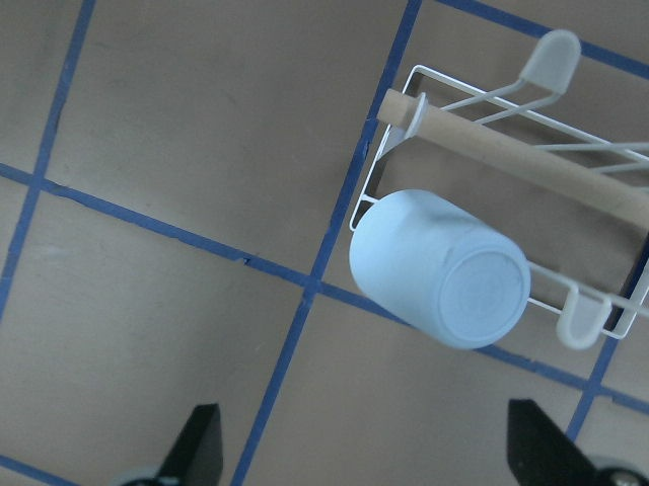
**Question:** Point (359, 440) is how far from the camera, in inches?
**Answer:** Approximately 15.3 inches

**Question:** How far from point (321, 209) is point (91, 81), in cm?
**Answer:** Approximately 20.7 centimetres

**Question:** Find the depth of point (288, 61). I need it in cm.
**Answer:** Approximately 36.2 centimetres

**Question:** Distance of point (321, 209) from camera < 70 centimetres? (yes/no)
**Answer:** Yes

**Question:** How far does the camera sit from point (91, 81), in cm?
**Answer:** Approximately 37.0 centimetres

